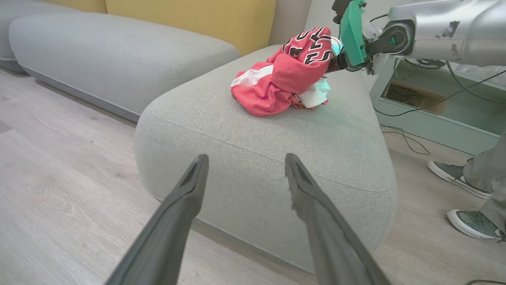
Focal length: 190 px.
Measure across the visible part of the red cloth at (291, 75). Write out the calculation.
True span ~ 18.2 cm
Opposite edges: (244, 107), (331, 50)
Span in the image = sqrt((331 - 244)**2 + (107 - 50)**2) = 104 px
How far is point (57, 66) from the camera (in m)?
0.851
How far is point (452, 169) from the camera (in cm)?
91.0
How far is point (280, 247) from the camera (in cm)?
38.8
